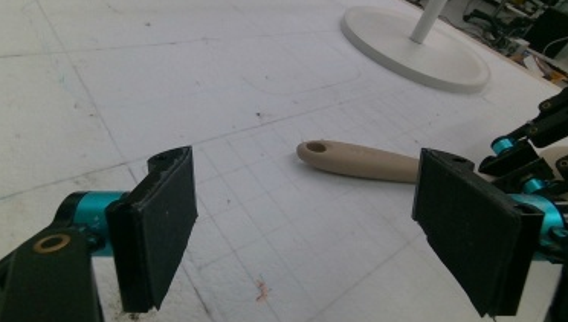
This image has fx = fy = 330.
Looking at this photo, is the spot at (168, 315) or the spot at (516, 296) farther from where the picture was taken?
The spot at (168, 315).
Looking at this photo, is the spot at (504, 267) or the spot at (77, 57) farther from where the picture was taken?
The spot at (77, 57).
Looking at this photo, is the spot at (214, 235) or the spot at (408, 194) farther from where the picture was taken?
The spot at (408, 194).
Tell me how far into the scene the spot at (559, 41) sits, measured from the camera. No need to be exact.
About 2782mm.
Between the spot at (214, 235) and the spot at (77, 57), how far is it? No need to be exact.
About 185mm.
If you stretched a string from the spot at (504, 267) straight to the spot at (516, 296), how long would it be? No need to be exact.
About 7mm.
